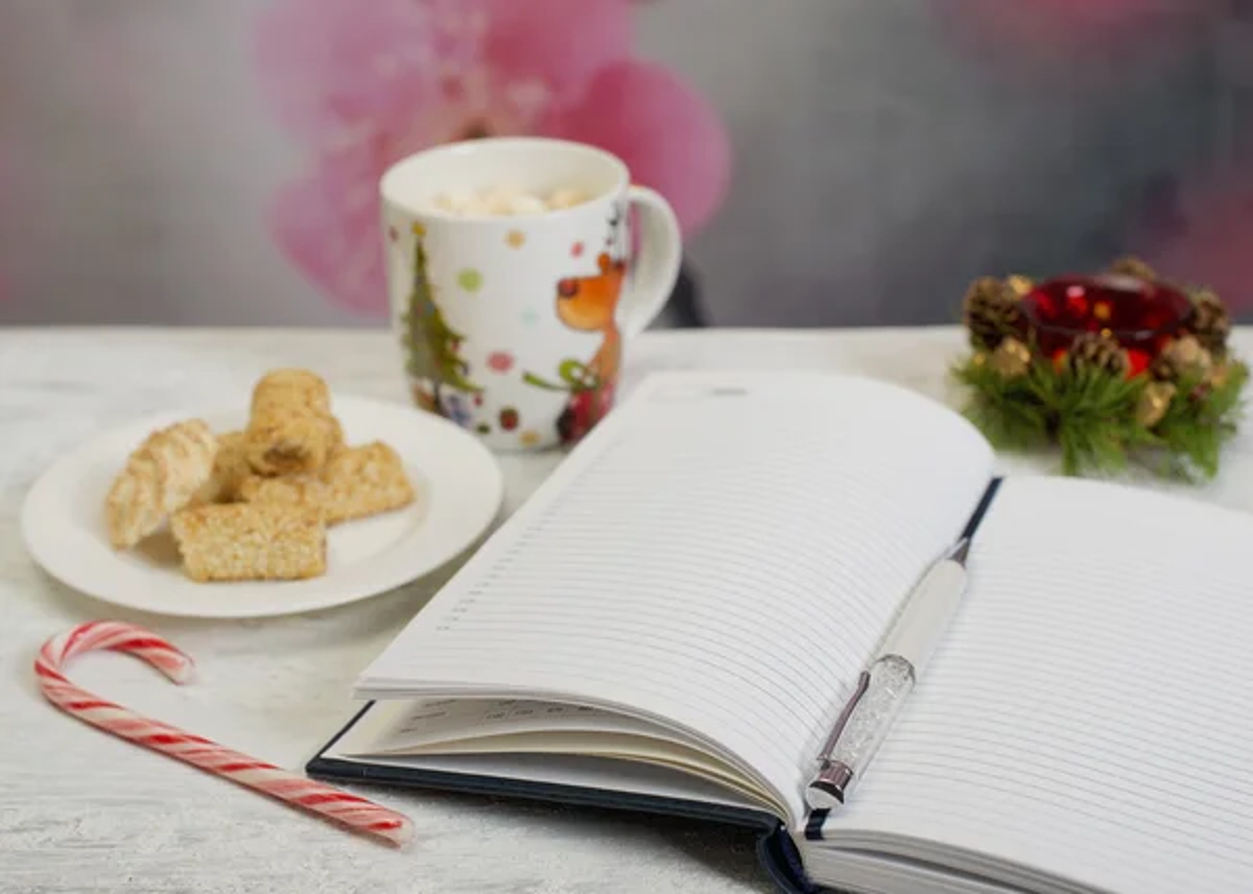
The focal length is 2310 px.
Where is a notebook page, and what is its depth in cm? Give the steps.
Position in the image: (711, 562)
Opposite edges: (372, 694), (986, 450)
Size in pixels = sqrt((986 - 372)^2 + (694 - 450)^2) = 661 px
Real size: about 20.6 cm
Distance from the camera = focal length * real size / size in pixels = 2310 * 20.6 / 661 = 72.0 cm
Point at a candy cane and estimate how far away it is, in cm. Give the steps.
Position in the image: (195, 742)
Opposite edges: (44, 646), (404, 842)
Size in pixels = sqrt((404 - 44)^2 + (842 - 646)^2) = 410 px
Real size: about 12.4 cm
Distance from the camera = focal length * real size / size in pixels = 2310 * 12.4 / 410 = 69.9 cm
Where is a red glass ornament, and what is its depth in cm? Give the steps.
Position in the image: (1107, 314)
Opposite edges: (1024, 308), (1189, 318)
Size in pixels = sqrt((1189 - 1024)^2 + (318 - 308)^2) = 165 px
Real size: about 6.5 cm
Distance from the camera = focal length * real size / size in pixels = 2310 * 6.5 / 165 = 91.0 cm
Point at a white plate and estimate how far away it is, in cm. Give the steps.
Position in the image: (351, 544)
Opposite edges: (30, 544), (502, 498)
Size in pixels = sqrt((502 - 30)^2 + (544 - 498)^2) = 474 px
Real size: about 16.4 cm
Distance from the camera = focal length * real size / size in pixels = 2310 * 16.4 / 474 = 79.9 cm
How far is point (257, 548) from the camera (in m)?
0.761
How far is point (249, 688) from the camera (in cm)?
73.5
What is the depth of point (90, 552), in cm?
77.9
